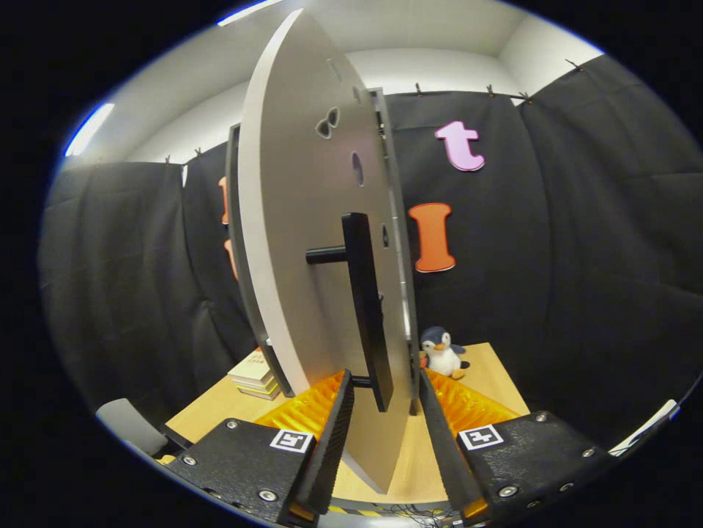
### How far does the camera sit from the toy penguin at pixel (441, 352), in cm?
~60.3cm.

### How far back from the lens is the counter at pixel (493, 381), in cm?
~52.5cm.

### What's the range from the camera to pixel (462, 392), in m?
~0.095m.

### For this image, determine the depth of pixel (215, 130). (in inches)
~39.8in.

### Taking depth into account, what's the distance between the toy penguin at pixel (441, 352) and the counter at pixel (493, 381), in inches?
~7.8in.

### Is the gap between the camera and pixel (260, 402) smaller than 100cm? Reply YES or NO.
YES.

